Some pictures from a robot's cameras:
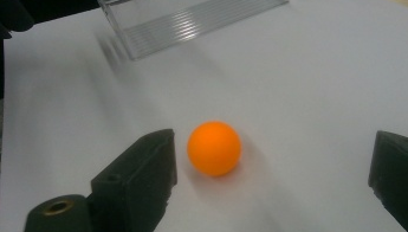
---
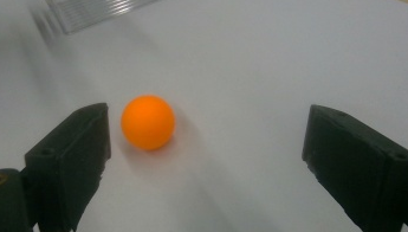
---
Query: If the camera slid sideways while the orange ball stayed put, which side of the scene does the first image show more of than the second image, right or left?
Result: left
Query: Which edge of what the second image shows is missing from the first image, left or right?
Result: right
